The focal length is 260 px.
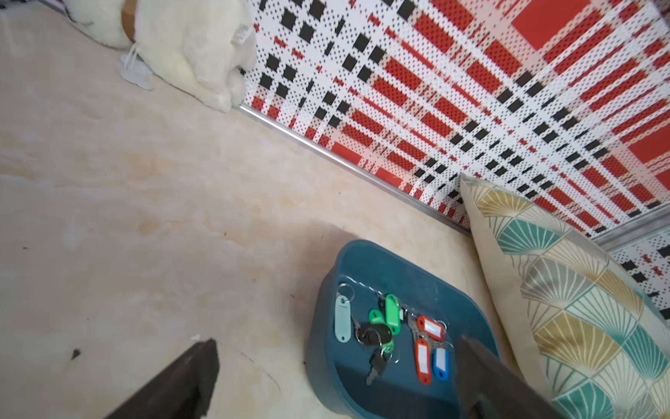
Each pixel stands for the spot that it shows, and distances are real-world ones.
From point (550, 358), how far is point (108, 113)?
0.617m

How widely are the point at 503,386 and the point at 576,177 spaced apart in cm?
70.3

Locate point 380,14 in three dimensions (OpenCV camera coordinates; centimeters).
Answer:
(6.6, -26.9, 37.8)

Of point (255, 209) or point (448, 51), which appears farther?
point (448, 51)

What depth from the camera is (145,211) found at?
25.8 centimetres

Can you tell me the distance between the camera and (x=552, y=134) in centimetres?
49.8

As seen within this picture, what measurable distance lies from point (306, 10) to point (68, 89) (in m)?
0.310

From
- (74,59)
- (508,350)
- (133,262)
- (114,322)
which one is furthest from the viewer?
(508,350)

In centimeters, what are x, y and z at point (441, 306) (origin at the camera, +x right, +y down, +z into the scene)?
(15.2, 13.0, 36.9)

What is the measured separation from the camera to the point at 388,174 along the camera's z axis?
59.3cm

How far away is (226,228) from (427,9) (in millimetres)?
396

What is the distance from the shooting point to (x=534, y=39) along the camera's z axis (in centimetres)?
38.9

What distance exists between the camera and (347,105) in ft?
1.587

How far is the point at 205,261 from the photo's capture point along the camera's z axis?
26.2 cm

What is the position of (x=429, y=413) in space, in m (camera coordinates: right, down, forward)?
(0.110, 0.223, 0.301)

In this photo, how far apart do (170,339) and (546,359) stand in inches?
17.44

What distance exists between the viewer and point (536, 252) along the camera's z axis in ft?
1.382

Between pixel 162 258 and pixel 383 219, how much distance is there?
0.338m

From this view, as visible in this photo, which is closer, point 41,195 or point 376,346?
point 41,195

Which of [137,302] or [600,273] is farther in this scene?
[600,273]

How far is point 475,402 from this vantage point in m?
0.082

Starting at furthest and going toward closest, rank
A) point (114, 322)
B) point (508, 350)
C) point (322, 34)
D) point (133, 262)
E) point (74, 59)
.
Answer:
point (508, 350), point (322, 34), point (74, 59), point (133, 262), point (114, 322)

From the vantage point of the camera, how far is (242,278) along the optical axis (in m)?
0.274
